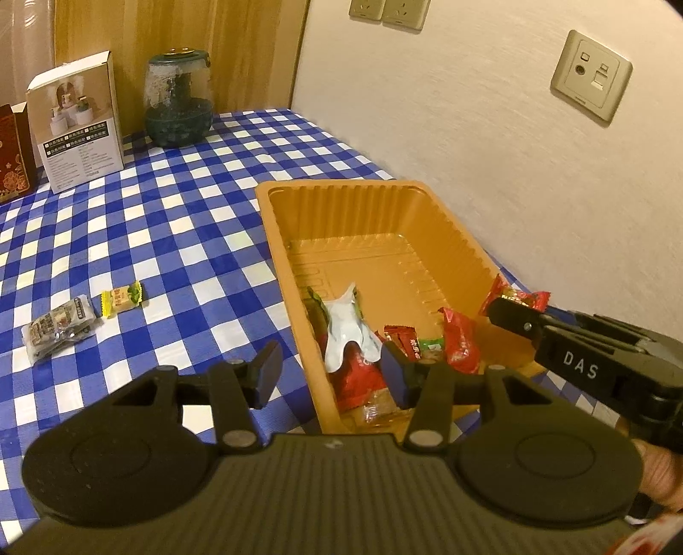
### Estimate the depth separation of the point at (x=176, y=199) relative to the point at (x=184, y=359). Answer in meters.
Around 0.141 m

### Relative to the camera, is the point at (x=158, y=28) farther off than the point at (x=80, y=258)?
Yes

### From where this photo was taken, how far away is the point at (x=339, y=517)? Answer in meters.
Around 0.040 m

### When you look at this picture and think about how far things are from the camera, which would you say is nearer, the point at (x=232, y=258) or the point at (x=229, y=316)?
The point at (x=229, y=316)

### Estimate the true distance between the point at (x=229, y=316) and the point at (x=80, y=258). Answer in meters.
Around 0.203 m

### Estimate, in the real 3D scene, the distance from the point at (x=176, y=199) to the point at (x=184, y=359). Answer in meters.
Around 0.235 m

